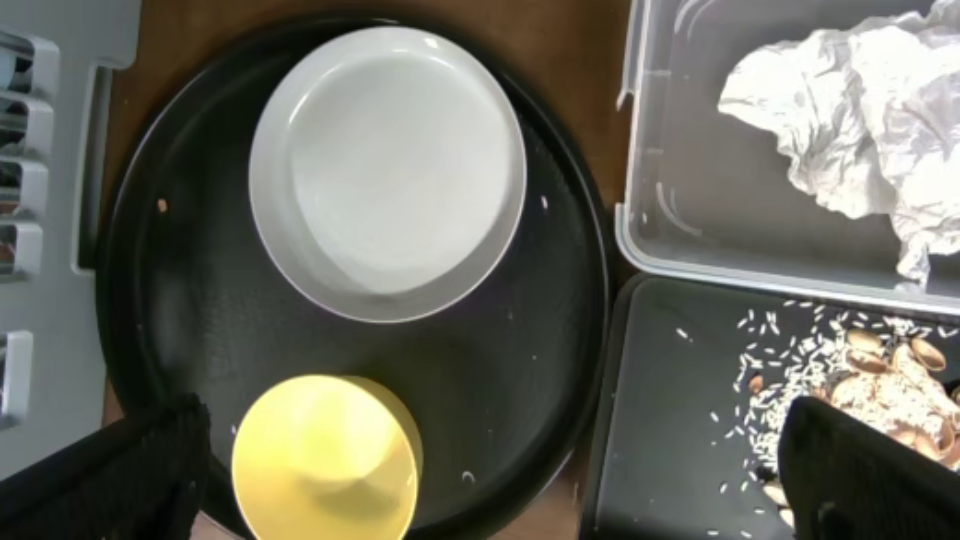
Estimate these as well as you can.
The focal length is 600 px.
Gripper needs to face the yellow bowl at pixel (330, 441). What's the shift across and up/down? In inches, please. No need to be exact. Use signs: + is right and up.

[-4, -9]

Does the TCP fall short of the white tissue wad at pixel (920, 109) after 4.8 inches along its heading? (yes/no)

yes

How far should the hand move laterally to line up with the white tissue wad at pixel (920, 109)? In inches, please. No need to be exact. Positive means right.

+8

Would the yellow bowl remain out ahead of the end effector after it moves 10 inches forward? (yes/no)

no

